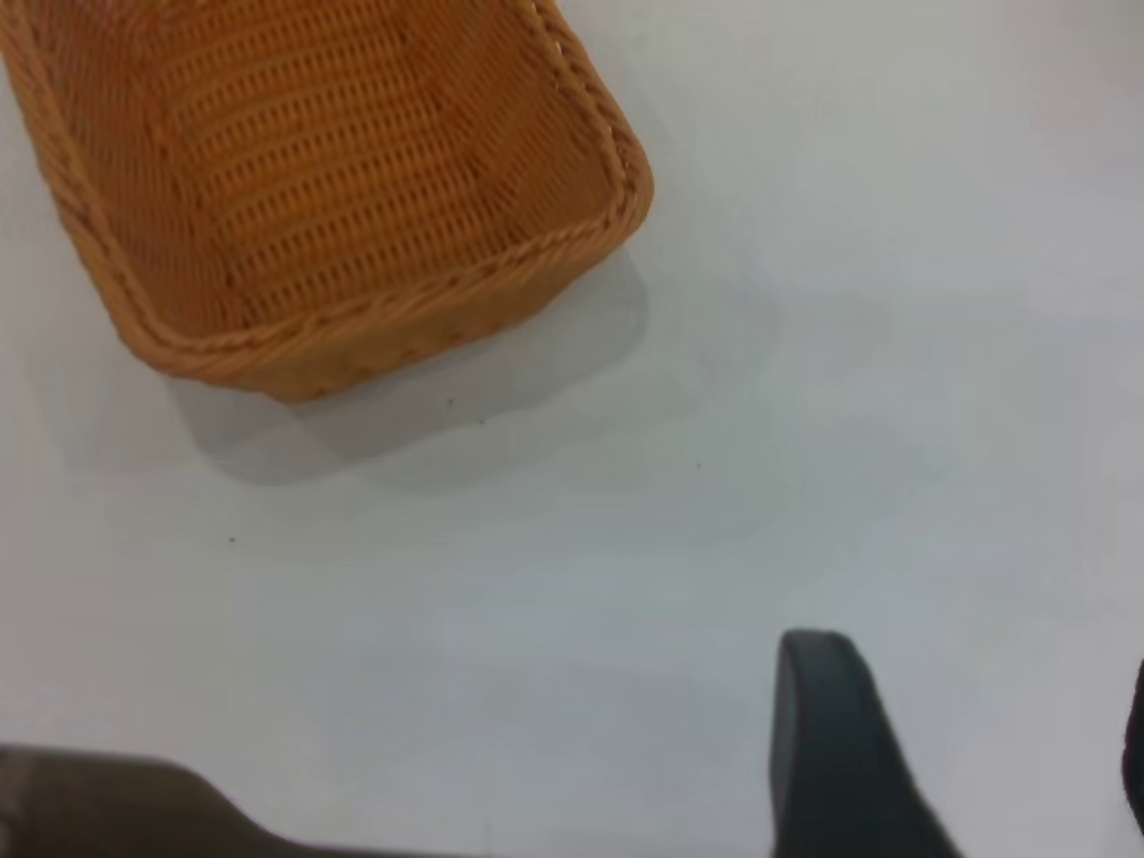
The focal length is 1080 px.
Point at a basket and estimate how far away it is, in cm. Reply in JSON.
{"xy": [315, 197], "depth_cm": 48.9}
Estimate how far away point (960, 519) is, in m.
0.432
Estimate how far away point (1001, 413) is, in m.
0.454
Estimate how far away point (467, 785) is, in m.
0.379
